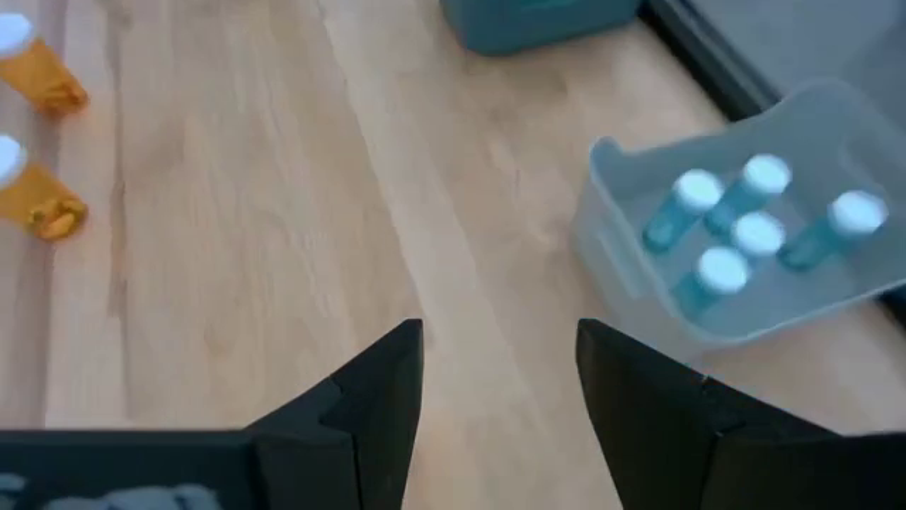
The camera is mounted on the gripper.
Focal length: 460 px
What lateral direction should the gripper take to approach the grey bin at (x=823, y=129)?
Right
Is the white-capped bottle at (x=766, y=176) past the 4 in mark from the gripper's fingertips when measured in a straight line? Write 1 for yes and 0 for no.
1
